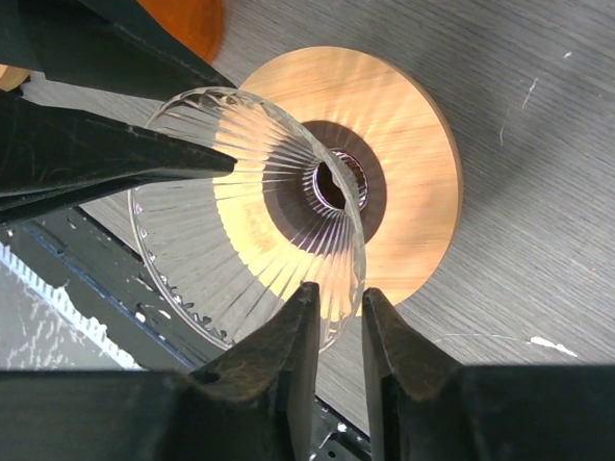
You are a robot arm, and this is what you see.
### For this image, determine the depth of the spot at <219, 94>.
[1] 15.3 centimetres
[2] 24.7 centimetres
1

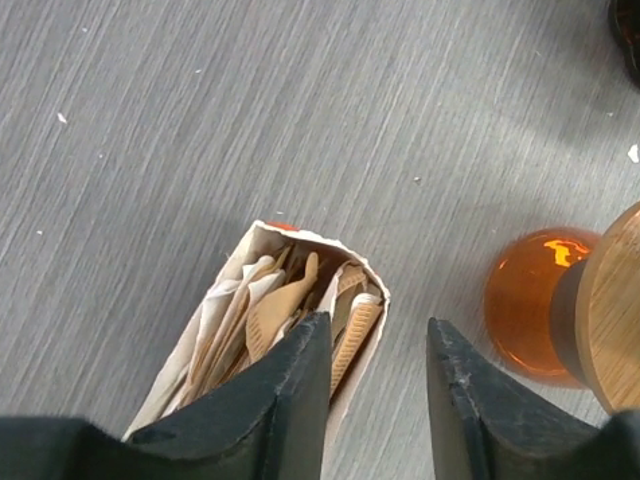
### For this image, determine the depth of the spot at <209, 157>.
[1] 32.6 centimetres
[2] 18.0 centimetres
1

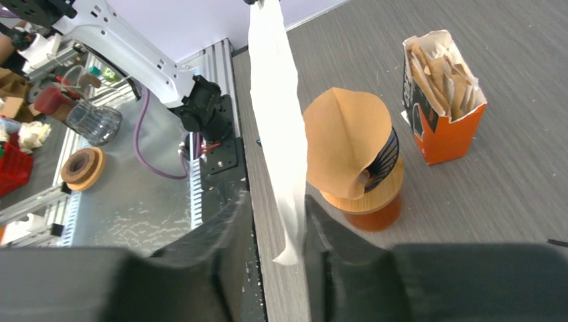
### For this image, determine the depth of the spot at <537, 100>.
[1] 24.8 centimetres
[2] 42.7 centimetres
2

